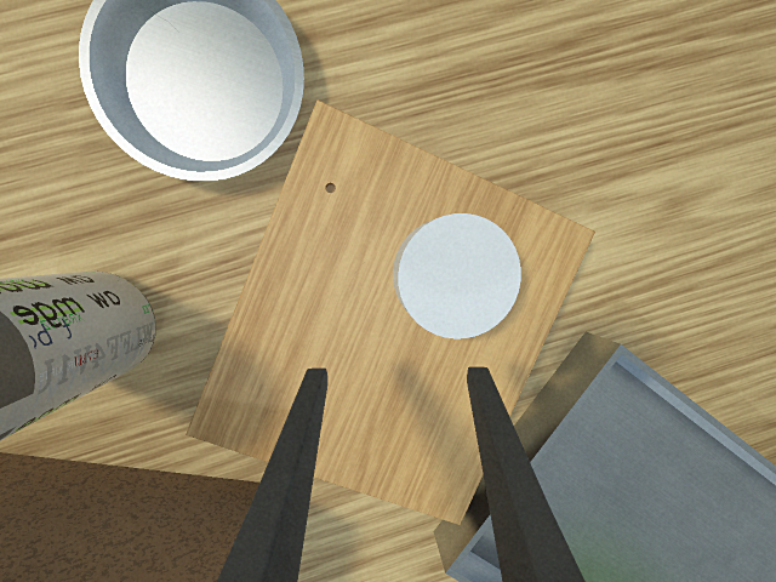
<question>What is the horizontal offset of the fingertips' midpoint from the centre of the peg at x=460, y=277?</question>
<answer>4.2 cm.</answer>
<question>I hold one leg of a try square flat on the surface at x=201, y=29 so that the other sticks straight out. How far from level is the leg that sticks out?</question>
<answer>90 deg.</answer>
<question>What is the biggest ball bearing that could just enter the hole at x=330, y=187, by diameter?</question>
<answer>0.5 cm.</answer>
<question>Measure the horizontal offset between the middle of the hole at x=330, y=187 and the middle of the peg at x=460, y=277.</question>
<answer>6.7 cm.</answer>
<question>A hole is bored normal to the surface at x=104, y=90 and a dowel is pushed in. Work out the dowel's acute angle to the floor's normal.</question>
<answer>60 deg.</answer>
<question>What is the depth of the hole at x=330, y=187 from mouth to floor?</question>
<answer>0.5 cm.</answer>
